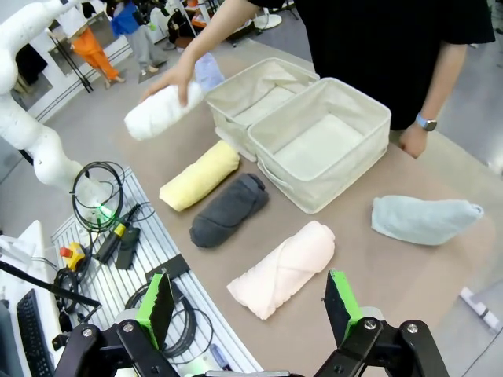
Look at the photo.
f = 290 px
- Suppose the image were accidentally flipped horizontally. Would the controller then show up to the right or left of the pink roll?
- right
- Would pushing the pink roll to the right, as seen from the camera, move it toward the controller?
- no
